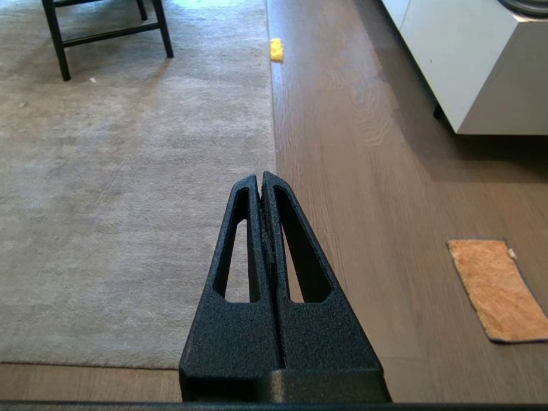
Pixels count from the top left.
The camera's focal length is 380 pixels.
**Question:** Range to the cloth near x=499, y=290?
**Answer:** 81.9cm.

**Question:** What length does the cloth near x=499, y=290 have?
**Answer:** 24.4cm.

